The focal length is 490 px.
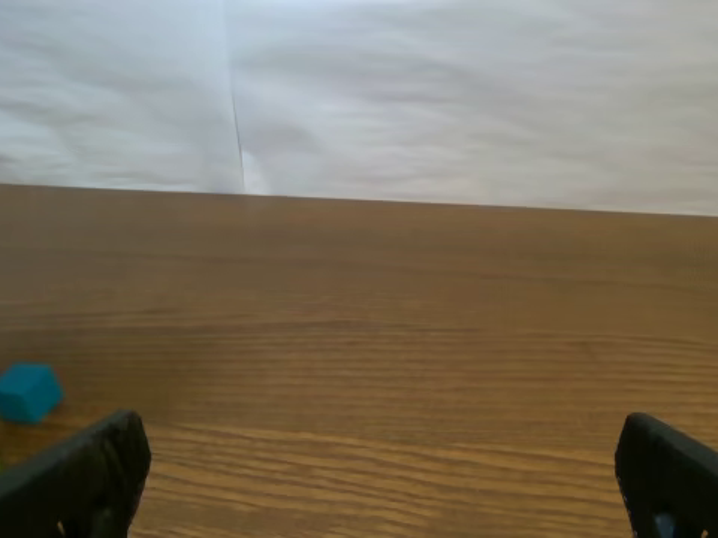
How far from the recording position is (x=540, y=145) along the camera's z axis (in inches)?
22.52

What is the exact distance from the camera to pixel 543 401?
33.4 cm

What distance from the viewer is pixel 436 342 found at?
391 millimetres

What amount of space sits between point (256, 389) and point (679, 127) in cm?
53.6

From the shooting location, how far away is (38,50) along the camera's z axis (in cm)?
59.9

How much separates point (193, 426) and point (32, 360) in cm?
15.5

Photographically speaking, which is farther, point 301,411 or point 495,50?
point 495,50

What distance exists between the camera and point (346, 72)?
0.561 m

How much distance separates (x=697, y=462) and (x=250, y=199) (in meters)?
0.615

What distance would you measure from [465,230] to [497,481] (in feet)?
1.086

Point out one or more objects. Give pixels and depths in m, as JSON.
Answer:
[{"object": "white wall", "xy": [503, 90], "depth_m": 0.546}, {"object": "blue cube", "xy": [24, 392], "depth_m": 0.316}]

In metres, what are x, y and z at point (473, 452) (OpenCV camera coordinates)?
(0.071, 0.114, 0.299)

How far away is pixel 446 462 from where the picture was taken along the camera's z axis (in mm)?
293

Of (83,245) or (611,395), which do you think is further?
(83,245)

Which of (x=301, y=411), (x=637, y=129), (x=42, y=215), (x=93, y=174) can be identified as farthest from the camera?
(x=93, y=174)

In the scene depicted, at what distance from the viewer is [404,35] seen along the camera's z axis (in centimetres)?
53.2

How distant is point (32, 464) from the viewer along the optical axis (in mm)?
77

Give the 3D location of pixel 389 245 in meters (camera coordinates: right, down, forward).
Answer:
(0.034, -0.025, 0.532)
